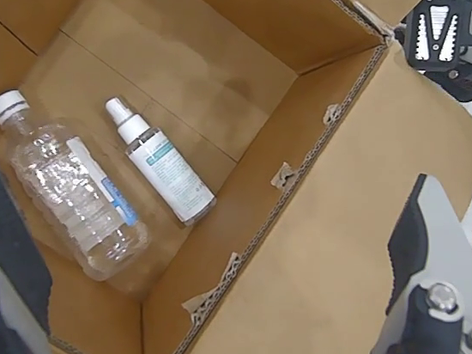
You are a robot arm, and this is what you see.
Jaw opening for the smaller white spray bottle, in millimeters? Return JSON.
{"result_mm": 40}
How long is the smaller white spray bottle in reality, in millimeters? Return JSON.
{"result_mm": 139}
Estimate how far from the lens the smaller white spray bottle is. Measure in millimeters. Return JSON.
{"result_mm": 385}
